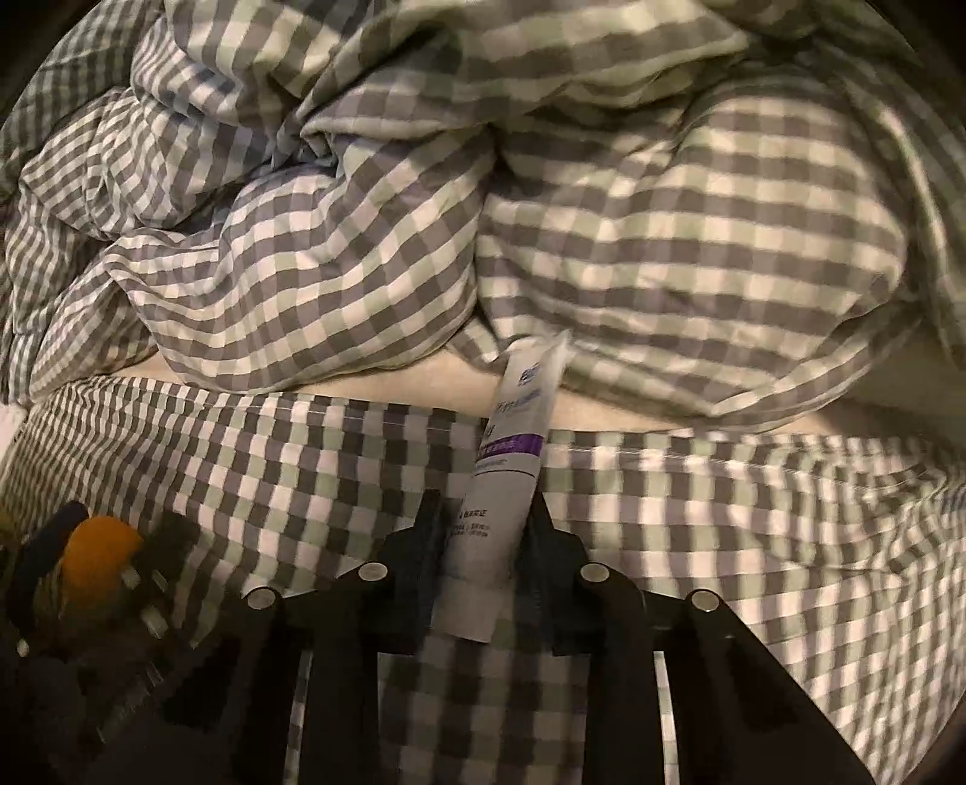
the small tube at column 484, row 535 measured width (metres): 0.021
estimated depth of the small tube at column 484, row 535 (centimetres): 10.6
